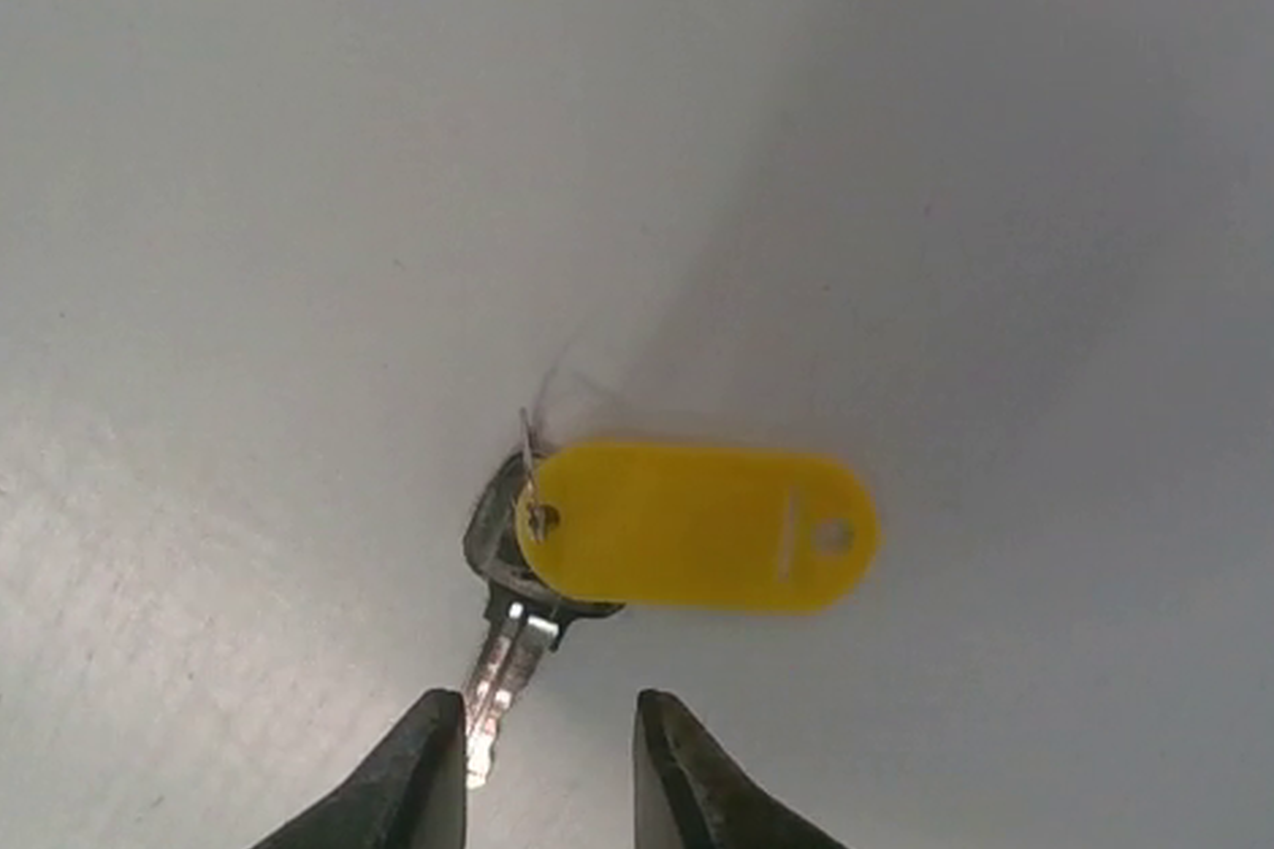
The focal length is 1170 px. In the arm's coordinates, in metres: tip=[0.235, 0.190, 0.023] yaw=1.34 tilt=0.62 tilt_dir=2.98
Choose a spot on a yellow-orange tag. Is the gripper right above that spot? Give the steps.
Yellow-orange tag: pixel (673, 524)
Spot straight below the gripper: (552, 664)
Gap right in the picture ≈ 0.016 m
Gap up in the picture ≈ 0.022 m
Picture right, in the arm's axes = (cos(yaw), sin(yaw)) = (cos(1.34), sin(1.34)) = (0.229, 0.973)
Picture up, in the arm's axes = (-sin(yaw), cos(yaw)) = (-0.973, 0.229)
Move = gap right * picture right + gap up * picture up = 0.016 * (0.229, 0.973) + 0.022 * (-0.973, 0.229) = (-0.018, 0.021) m
Target = tip + move = (0.235, 0.190) + (-0.018, 0.021) = (0.217, 0.211) m
Length of the move = sqrt((-0.018)^2 + 0.021^2) = 0.028 m
Lined up (within 0.02 m)? 0.028 >= 0.02, so no
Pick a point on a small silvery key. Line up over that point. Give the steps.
Small silvery key: pixel (529, 617)
Spot straight below the gripper: (552, 664)
Gap right in the picture ≈ -0.003 m
Gap up in the picture ≈ 0.008 m
Picture right, in the arm's axes = (cos(yaw), sin(yaw)) = (cos(1.34), sin(1.34)) = (0.229, 0.973)
Picture up, in the arm's axes = (-sin(yaw), cos(yaw)) = (-0.973, 0.229)
Move = gap right * picture right + gap up * picture up = -0.003 * (0.229, 0.973) + 0.008 * (-0.973, 0.229) = (-0.008, -0.001) m
Target = tip + move = (0.235, 0.190) + (-0.008, -0.001) = (0.227, 0.189) m
Length of the move = sqrt((-0.008)^2 + (-0.001)^2) = 0.008 m
Lined up before the move (within 0.02 m)? 0.008 < 0.02, so yes
